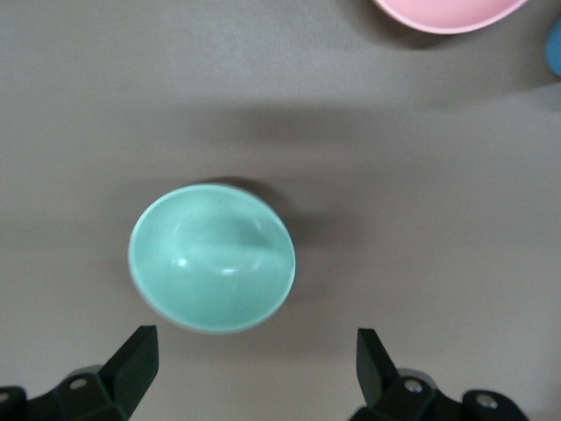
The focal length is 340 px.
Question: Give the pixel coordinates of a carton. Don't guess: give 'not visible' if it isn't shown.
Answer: not visible

Question: Do you see a green bowl anywhere? Write 1 for yes and 0 for no.
Answer: 1

